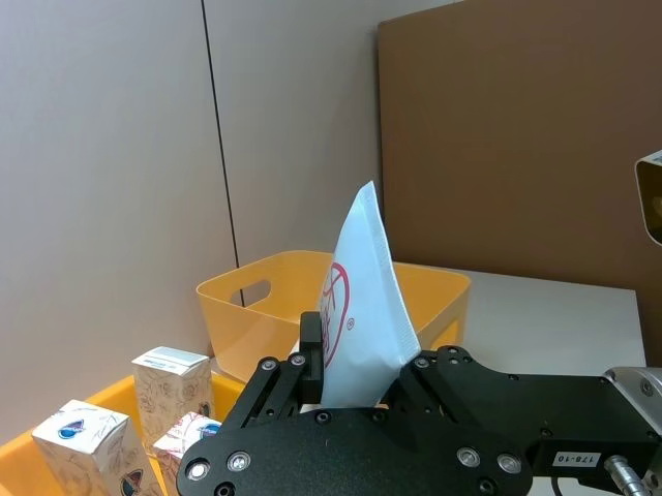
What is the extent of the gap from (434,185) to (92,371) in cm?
68.1

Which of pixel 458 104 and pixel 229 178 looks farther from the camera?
pixel 458 104

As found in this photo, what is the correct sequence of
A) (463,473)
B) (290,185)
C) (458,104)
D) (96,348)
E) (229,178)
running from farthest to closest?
(458,104)
(290,185)
(229,178)
(96,348)
(463,473)

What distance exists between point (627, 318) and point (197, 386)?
0.611 metres

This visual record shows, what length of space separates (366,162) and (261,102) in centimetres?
33.5

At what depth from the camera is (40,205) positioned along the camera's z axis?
37.7 cm

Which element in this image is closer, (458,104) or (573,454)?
(573,454)

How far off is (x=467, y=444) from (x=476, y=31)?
0.786 meters

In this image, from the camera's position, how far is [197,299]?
0.542m

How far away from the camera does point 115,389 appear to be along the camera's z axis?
1.262ft

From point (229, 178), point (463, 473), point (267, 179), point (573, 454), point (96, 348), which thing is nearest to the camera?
point (463, 473)

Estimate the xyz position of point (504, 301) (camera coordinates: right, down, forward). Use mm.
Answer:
(294, 87, 686)

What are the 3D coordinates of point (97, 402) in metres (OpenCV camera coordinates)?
(-0.212, 0.140, 0.368)

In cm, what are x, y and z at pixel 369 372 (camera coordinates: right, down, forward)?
(1.3, 3.9, 12.8)

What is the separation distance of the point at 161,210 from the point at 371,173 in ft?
1.731

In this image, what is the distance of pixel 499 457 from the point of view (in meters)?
0.102

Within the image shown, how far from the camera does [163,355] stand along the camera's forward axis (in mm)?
368

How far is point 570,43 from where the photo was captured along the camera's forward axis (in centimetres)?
64.3

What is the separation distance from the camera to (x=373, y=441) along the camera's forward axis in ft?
0.359

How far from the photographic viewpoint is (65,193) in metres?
0.394

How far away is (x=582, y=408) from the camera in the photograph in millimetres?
134

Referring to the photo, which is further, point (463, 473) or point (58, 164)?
point (58, 164)

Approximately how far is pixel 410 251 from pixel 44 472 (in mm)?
747
